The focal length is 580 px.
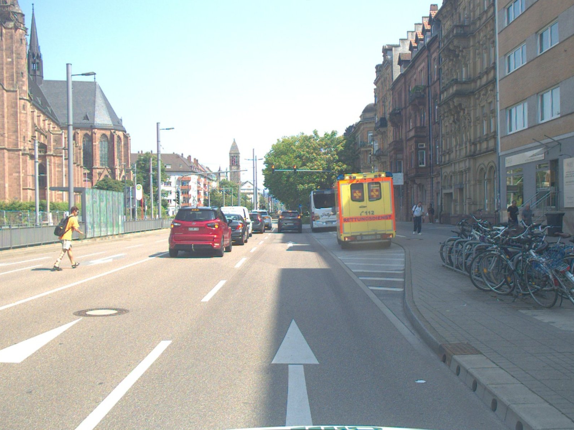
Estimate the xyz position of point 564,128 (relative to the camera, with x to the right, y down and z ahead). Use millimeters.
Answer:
(13369, -3960, 27476)

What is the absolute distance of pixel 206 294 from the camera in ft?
35.2

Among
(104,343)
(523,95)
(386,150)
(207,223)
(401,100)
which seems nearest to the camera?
(104,343)

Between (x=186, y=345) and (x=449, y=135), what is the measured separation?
144 ft

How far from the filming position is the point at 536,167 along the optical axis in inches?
1209

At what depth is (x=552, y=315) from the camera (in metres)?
7.75

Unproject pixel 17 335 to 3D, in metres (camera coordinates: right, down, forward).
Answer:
(-3.26, 1.40, 7.13)

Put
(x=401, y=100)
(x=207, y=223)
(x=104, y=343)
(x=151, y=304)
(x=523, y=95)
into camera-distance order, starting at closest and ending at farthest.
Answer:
(x=104, y=343)
(x=151, y=304)
(x=207, y=223)
(x=523, y=95)
(x=401, y=100)

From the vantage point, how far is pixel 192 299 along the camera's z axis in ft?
32.7

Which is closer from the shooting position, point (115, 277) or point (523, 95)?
point (115, 277)

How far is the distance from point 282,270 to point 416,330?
7677 mm

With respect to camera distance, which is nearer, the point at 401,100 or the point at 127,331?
the point at 127,331

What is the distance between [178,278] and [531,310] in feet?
25.4

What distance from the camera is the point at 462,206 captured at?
43662mm

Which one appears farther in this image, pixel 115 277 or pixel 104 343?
pixel 115 277

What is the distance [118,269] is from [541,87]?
24.2m

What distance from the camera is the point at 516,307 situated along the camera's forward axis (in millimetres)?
8282

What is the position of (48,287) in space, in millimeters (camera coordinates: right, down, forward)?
(-4834, 1400, 11938)

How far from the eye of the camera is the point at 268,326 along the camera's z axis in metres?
7.77

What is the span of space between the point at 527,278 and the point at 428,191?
45.4 meters

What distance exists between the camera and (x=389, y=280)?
12.6 m

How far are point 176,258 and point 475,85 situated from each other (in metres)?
29.5

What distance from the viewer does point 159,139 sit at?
165 feet
